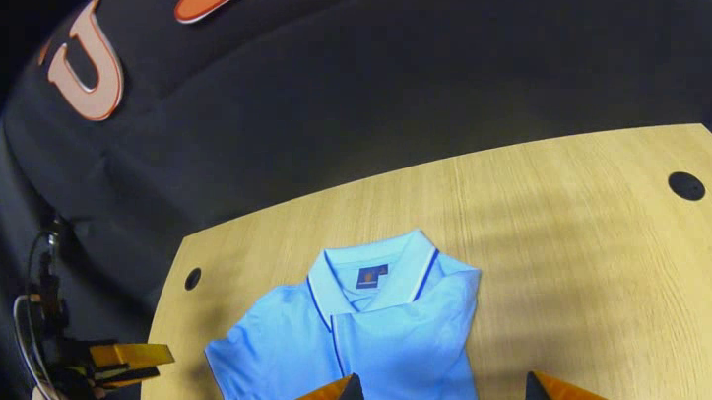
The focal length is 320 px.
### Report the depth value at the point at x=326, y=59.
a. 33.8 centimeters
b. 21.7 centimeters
a

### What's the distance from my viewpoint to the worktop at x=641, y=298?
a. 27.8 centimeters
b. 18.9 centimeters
b

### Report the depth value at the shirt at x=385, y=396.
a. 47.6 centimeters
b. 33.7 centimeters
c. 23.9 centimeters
c

